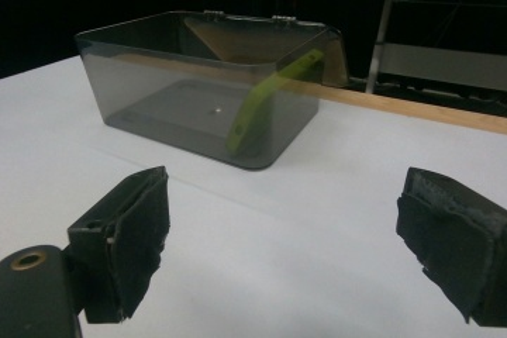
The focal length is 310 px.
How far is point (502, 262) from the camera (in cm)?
6.2
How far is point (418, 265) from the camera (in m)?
0.198
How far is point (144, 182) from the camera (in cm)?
8.2
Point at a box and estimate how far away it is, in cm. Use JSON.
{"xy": [204, 78], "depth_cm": 25.0}
